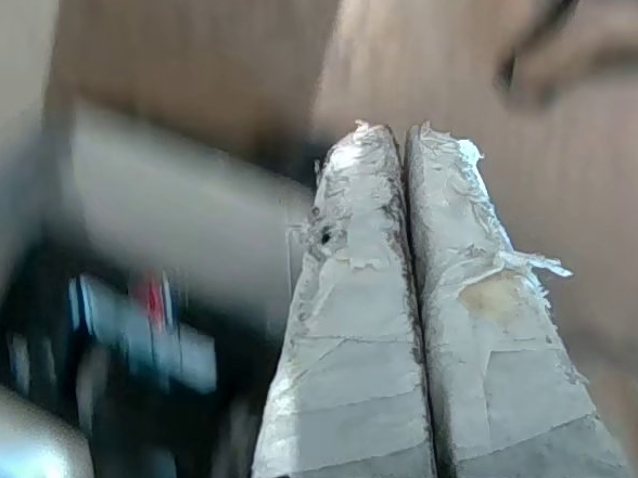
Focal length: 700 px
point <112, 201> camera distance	54 cm.
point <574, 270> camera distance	65 cm.
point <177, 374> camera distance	56 cm.
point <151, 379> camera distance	58 cm.
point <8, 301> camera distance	63 cm.
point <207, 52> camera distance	77 cm.
